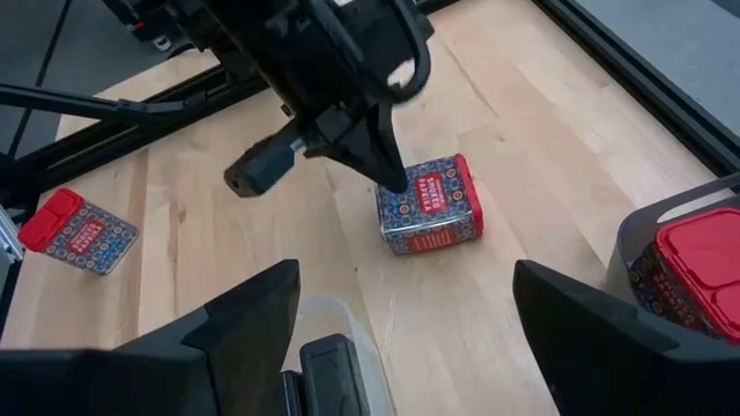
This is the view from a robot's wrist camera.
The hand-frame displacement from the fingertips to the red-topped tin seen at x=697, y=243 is 6.4 in to the right, 1.2 in down and 3.3 in forward.
